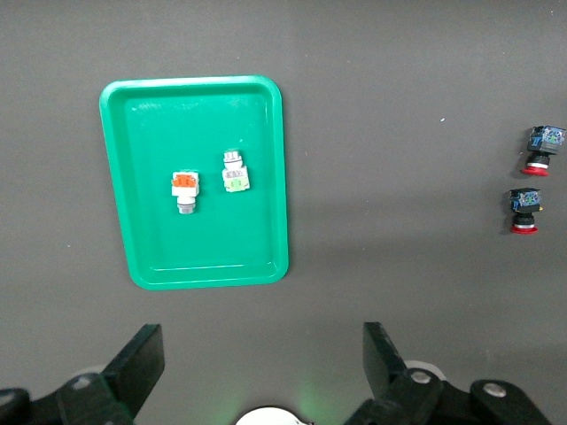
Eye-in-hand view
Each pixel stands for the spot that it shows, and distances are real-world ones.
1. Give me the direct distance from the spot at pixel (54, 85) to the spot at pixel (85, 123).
6.6 centimeters
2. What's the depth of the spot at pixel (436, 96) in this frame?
54.0 centimeters
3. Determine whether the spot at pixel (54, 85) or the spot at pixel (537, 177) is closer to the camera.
the spot at pixel (54, 85)
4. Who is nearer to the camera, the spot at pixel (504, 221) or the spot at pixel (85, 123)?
the spot at pixel (85, 123)
